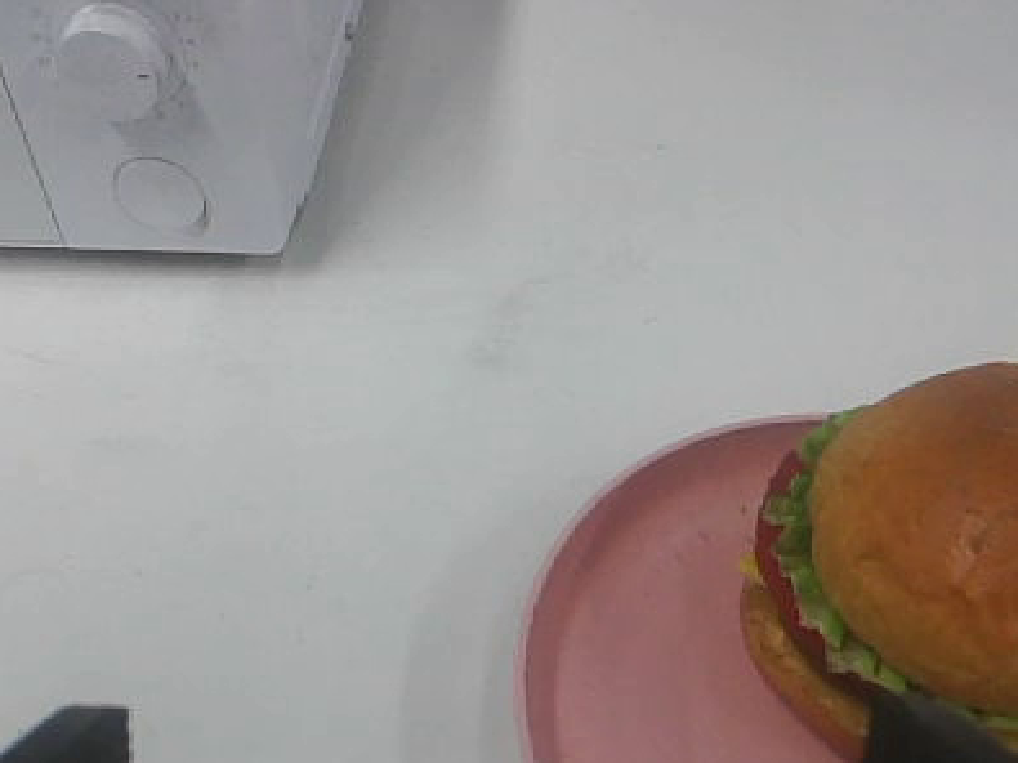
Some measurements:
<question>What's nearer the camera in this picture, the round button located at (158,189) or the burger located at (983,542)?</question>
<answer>The burger</answer>
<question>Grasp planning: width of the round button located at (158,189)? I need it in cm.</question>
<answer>3.6 centimetres</answer>
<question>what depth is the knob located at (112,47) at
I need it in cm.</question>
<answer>44.0 centimetres</answer>
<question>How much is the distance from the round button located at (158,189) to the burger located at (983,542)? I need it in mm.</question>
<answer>338 millimetres</answer>
